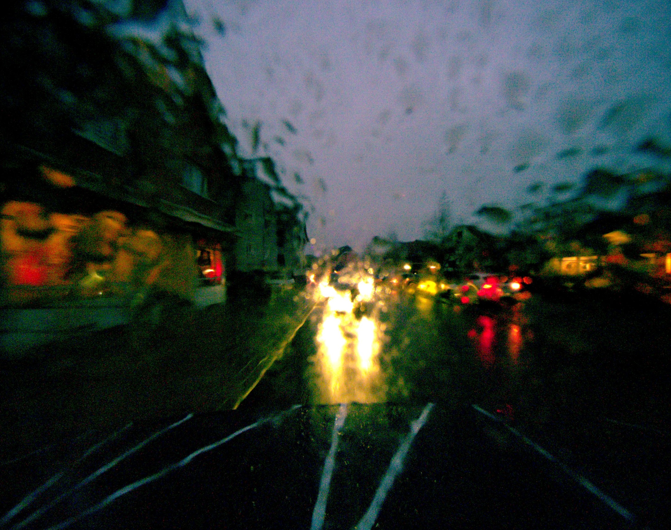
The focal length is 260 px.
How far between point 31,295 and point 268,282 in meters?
15.5

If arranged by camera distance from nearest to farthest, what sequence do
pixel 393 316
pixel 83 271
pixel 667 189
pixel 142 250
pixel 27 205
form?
pixel 27 205 < pixel 83 271 < pixel 142 250 < pixel 393 316 < pixel 667 189

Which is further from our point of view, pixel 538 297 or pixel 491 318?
pixel 538 297

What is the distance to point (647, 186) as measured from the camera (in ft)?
70.1

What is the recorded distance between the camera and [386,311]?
1080 centimetres

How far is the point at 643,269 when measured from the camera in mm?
21711

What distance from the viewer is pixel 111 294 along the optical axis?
696 cm

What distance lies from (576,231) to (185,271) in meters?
36.8

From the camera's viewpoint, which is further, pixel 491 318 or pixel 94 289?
pixel 491 318

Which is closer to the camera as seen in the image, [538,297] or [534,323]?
[534,323]

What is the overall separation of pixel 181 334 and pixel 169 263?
4.30 meters

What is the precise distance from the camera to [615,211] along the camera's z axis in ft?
74.1

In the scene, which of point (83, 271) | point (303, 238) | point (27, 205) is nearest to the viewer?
point (27, 205)

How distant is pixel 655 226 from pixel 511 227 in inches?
1150

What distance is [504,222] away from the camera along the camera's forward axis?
15452mm

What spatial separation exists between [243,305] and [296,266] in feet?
63.6

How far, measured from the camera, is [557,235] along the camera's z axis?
97.2 ft

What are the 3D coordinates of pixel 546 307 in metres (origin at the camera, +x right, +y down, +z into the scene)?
(8.78, 1.78, 10.33)

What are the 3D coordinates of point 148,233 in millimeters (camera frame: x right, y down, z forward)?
(-6196, -1023, 8804)

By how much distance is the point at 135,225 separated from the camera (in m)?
7.58

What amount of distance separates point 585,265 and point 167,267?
144 feet

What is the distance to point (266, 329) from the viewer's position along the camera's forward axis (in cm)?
759

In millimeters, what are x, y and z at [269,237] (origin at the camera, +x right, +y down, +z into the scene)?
(-6030, -2487, 23841)
